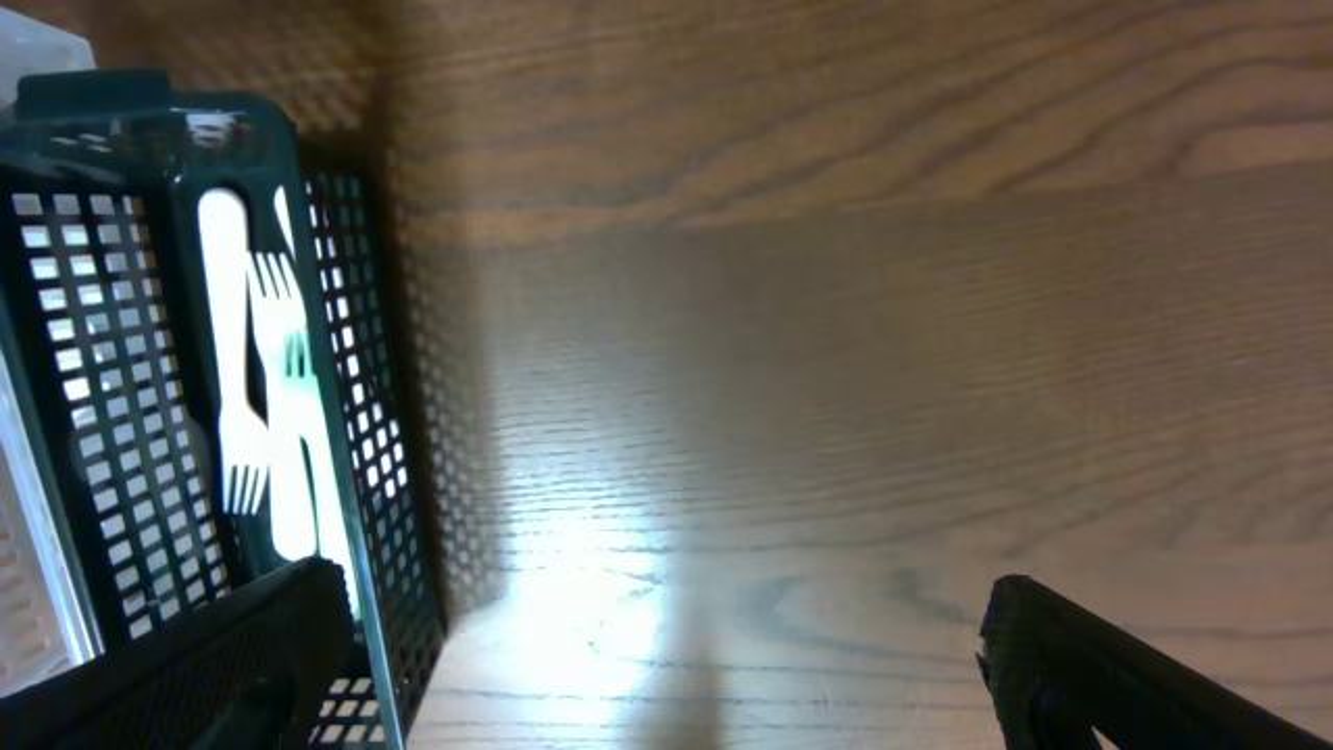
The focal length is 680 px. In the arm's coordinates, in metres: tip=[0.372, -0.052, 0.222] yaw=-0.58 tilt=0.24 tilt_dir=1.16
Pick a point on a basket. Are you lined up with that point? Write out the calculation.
Basket: at (117, 146)
Going straight down, the gripper lands at: (683, 350)
Gap right in the picture ≈ -0.223 m
Gap up in the picture ≈ 0.088 m
Picture right, in the arm's axes = (cos(yaw), sin(yaw)) = (cos(-0.58), sin(-0.58)) = (0.836, -0.548)
Picture up, in the arm's axes = (-sin(yaw), cos(yaw)) = (0.548, 0.836)
Move = gap right · picture right + gap up · picture up = -0.223 · (0.836, -0.548) + 0.088 · (0.548, 0.836) = (-0.138, 0.196) m
Goal = tip + move = (0.372, -0.052) + (-0.138, 0.196) = (0.234, 0.144) m
Distance to move = √((-0.138)² + 0.196²) = 0.240 m
Lined up (within 0.02 m)? 0.240 ≥ 0.02, so no
